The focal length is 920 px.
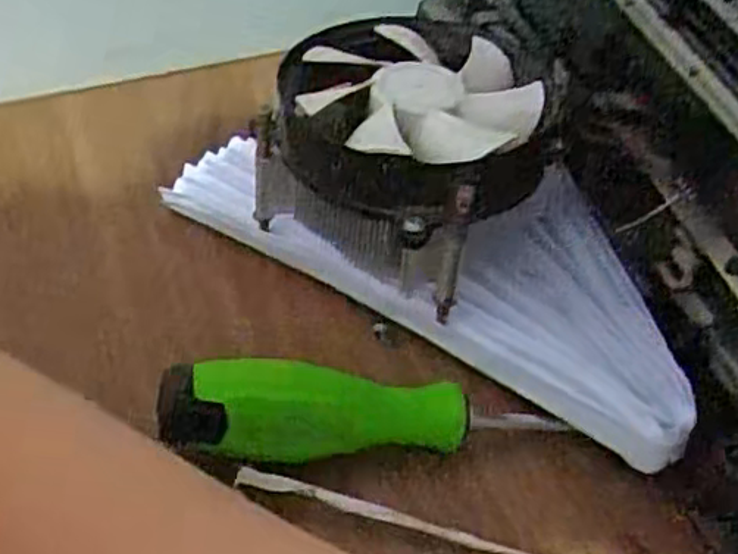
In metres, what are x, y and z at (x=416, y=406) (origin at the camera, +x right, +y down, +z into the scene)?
(0.015, 0.041, 0.291)

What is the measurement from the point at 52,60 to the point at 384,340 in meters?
0.166

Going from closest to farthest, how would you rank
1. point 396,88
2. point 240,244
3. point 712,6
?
1. point 712,6
2. point 396,88
3. point 240,244

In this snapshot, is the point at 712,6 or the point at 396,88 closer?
the point at 712,6

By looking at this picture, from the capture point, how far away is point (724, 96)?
279mm

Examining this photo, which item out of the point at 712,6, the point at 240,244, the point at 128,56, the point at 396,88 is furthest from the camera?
the point at 128,56

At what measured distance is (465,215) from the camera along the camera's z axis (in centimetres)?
28.8

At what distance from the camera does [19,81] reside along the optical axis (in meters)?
0.366

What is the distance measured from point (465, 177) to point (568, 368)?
0.076 meters

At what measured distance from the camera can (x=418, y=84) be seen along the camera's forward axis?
309 millimetres

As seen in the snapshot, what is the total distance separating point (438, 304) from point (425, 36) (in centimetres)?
11.1

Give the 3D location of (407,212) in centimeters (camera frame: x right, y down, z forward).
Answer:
(1.2, -2.0, 28.9)

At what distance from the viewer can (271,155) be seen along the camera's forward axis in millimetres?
316

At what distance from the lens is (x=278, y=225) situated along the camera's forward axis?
0.330 meters

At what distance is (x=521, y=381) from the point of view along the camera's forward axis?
1.008 ft

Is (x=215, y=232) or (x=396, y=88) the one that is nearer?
(x=396, y=88)

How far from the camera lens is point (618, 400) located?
30.0cm

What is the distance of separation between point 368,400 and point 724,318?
0.114 m

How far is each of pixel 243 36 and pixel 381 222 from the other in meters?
0.295

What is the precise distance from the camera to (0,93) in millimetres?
376

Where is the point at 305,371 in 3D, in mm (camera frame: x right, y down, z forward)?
(-20, 30, 288)

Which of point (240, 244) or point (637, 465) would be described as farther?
point (240, 244)

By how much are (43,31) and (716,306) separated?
24.7cm
